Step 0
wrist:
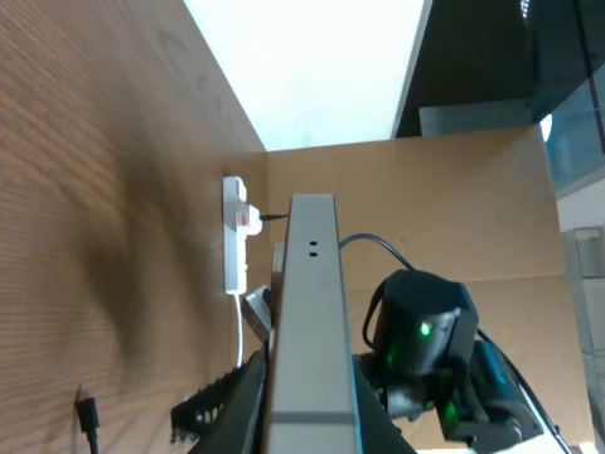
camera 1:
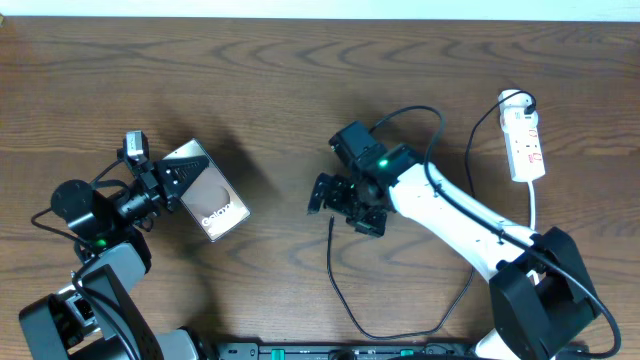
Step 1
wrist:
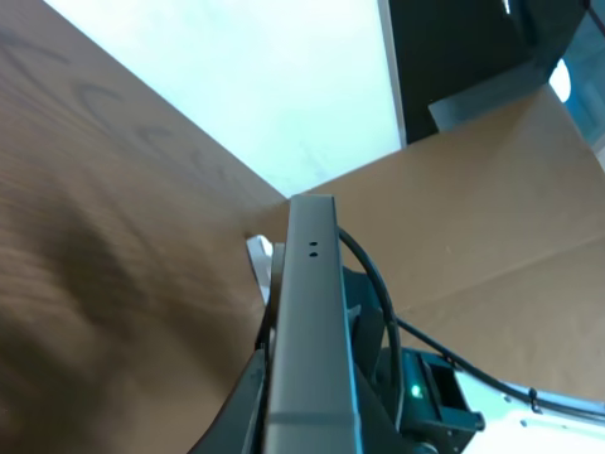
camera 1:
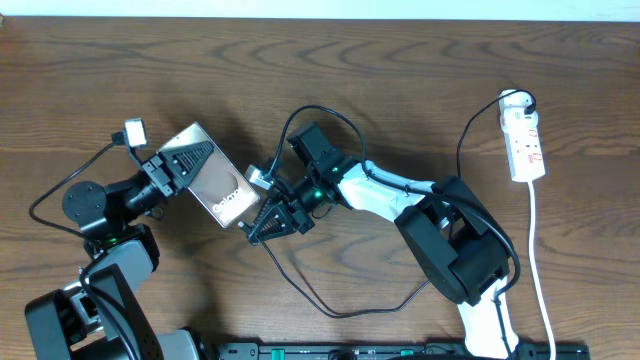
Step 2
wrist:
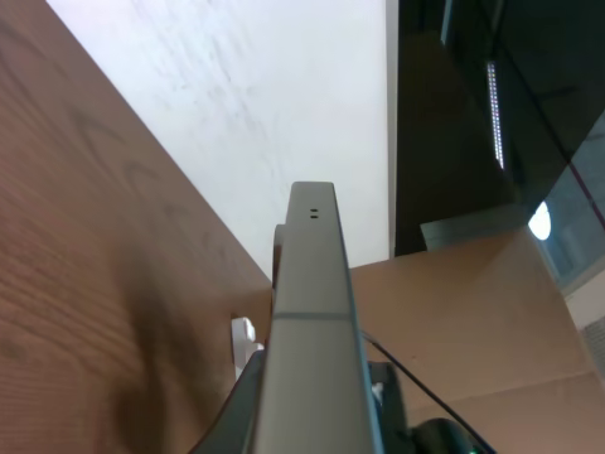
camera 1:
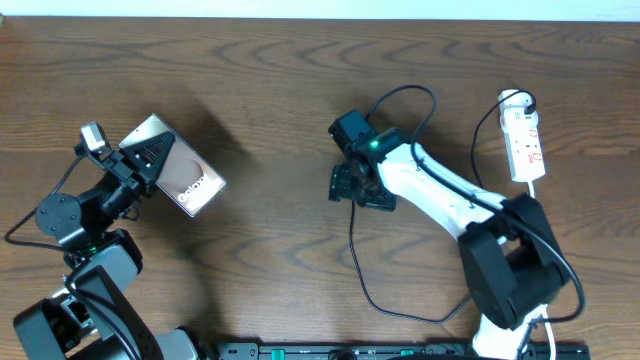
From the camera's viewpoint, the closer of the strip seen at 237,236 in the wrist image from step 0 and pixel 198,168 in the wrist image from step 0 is pixel 198,168 in the wrist image from step 0.
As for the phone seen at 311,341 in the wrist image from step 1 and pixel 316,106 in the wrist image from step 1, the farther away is pixel 316,106 in the wrist image from step 1.
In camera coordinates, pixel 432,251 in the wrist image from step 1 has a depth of 104 cm.
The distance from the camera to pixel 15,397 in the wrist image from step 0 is 26 cm.
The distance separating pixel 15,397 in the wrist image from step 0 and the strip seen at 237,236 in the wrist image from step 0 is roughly 48 cm.
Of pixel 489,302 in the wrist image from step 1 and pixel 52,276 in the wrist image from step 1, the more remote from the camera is pixel 489,302 in the wrist image from step 1.
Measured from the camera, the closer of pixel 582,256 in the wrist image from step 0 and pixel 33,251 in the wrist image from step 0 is pixel 33,251 in the wrist image from step 0.
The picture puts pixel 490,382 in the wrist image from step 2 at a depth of 99 cm.
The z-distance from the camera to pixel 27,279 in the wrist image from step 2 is 32 cm.
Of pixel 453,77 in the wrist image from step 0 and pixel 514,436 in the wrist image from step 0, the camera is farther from pixel 453,77 in the wrist image from step 0.
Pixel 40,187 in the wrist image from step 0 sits 29 cm from the camera.
